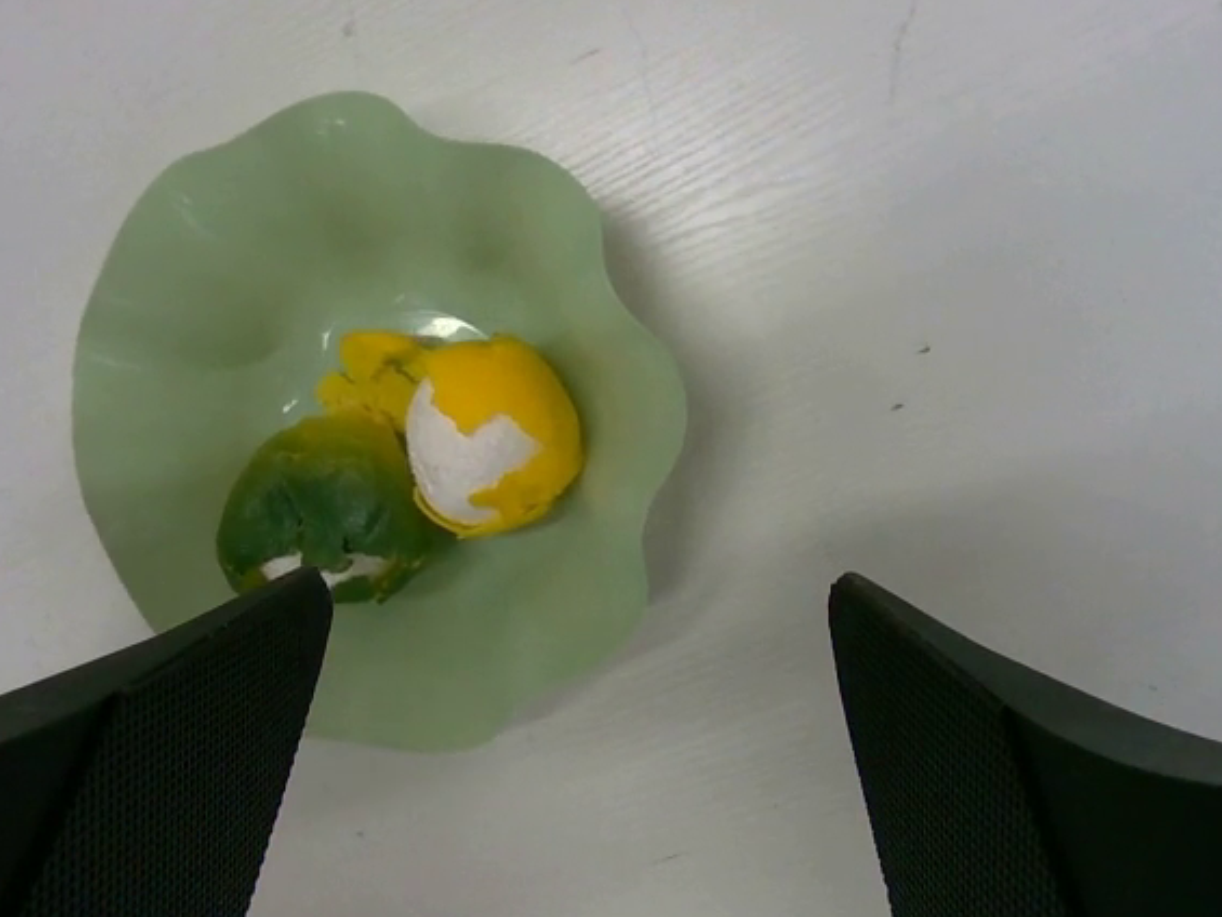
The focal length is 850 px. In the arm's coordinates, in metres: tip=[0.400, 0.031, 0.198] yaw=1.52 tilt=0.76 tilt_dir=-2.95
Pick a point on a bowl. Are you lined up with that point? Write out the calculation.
Bowl: at (340, 219)
Going straight down, the gripper lands at: (705, 464)
Error right in the picture ≈ -0.130 m
Error up in the picture ≈ 0.090 m
Picture right, in the arm's axes = (cos(yaw), sin(yaw)) = (cos(1.52), sin(1.52)) = (0.051, 0.999)
Picture up, in the arm's axes = (-sin(yaw), cos(yaw)) = (-0.999, 0.051)
Move = error right · picture right + error up · picture up = -0.130 · (0.051, 0.999) + 0.090 · (-0.999, 0.051) = (-0.097, -0.125) m
Target = tip + move = (0.400, 0.031) + (-0.097, -0.125) = (0.303, -0.094) m
Length of the move = √((-0.097)² + (-0.125)²) = 0.158 m
Lined up (within 0.02 m)? 0.158 ≥ 0.02, so no
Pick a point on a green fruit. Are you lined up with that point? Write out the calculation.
Green fruit: at (321, 496)
Going straight down, the gripper lands at: (705, 464)
Error right in the picture ≈ -0.130 m
Error up in the picture ≈ -0.009 m
Picture right, in the arm's axes = (cos(yaw), sin(yaw)) = (cos(1.52), sin(1.52)) = (0.051, 0.999)
Picture up, in the arm's axes = (-sin(yaw), cos(yaw)) = (-0.999, 0.051)
Move = error right · picture right + error up · picture up = -0.130 · (0.051, 0.999) + (-0.009) · (-0.999, 0.051) = (0.002, -0.130) m
Target = tip + move = (0.400, 0.031) + (0.002, -0.130) = (0.402, -0.099) m
Length of the move = √(0.002² + (-0.130)²) = 0.130 m
Lined up (within 0.02 m)? 0.130 ≥ 0.02, so no
